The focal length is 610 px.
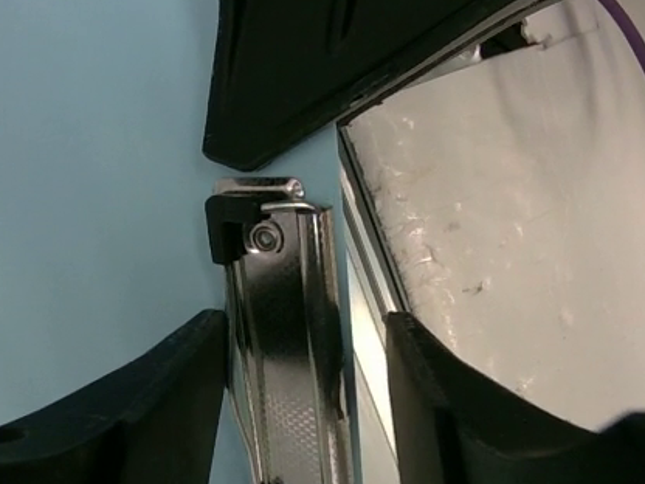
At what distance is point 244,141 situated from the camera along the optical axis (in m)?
0.130

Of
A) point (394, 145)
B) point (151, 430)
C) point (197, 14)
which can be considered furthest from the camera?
point (394, 145)

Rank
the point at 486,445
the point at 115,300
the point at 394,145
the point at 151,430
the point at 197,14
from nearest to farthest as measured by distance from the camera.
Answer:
the point at 486,445 < the point at 151,430 < the point at 197,14 < the point at 115,300 < the point at 394,145

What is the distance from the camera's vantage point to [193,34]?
0.443 feet

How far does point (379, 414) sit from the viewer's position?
0.354m

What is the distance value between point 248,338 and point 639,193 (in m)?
0.339

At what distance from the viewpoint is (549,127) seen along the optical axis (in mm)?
369

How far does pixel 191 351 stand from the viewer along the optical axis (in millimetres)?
115

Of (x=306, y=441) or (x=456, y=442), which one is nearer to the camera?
(x=456, y=442)

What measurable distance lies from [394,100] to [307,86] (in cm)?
22.8

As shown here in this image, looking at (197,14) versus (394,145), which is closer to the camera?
(197,14)

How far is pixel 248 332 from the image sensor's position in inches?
5.51

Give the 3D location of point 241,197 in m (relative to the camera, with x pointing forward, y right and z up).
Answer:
(0.132, -0.018, 0.009)

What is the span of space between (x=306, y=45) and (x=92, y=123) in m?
0.059

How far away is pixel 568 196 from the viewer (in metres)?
0.374

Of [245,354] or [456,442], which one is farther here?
[245,354]

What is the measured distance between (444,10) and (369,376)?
27.1 centimetres

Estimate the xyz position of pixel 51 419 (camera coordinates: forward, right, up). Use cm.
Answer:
(8.1, -3.7, -2.4)

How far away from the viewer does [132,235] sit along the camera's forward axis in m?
0.149

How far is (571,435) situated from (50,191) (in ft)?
0.430

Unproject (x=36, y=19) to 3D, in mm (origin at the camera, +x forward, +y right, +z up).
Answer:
(140, -66, 51)

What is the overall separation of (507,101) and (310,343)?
27.3 centimetres

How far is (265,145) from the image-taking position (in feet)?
0.423
